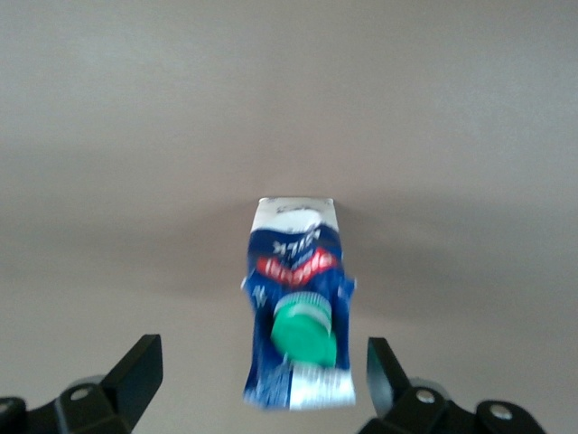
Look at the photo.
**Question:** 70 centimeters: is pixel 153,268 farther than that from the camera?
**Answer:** No

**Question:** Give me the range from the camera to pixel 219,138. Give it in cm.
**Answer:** ~34.6 centimeters

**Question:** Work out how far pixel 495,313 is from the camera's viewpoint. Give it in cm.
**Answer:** ~39.3 centimeters

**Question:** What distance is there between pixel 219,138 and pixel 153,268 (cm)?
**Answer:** ~16.1 centimeters

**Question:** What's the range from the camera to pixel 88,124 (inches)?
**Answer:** ~13.5 inches

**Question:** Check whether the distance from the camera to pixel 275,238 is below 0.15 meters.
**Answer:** No

